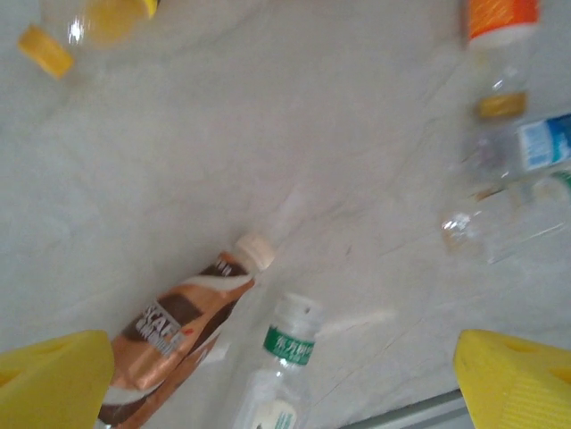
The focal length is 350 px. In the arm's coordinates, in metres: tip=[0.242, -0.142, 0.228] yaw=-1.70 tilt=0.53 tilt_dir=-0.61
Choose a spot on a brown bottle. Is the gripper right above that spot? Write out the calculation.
Brown bottle: at (161, 348)
Where the gripper would land: (218, 264)
Error right in the picture ≈ -0.041 m
Error up in the picture ≈ -0.053 m
Picture right, in the arm's axes = (cos(yaw), sin(yaw)) = (cos(-1.70), sin(-1.70)) = (-0.129, -0.992)
Picture up, in the arm's axes = (-sin(yaw), cos(yaw)) = (0.992, -0.129)
Move = error right × picture right + error up × picture up = -0.041 × (-0.129, -0.992) + (-0.053) × (0.992, -0.129) = (-0.047, 0.048) m
New position = tip + move = (0.242, -0.142) + (-0.047, 0.048) = (0.195, -0.094) m
Length of the move = √((-0.047)² + 0.048²) = 0.067 m
Lined up (within 0.02 m)? 0.067 ≥ 0.02, so no
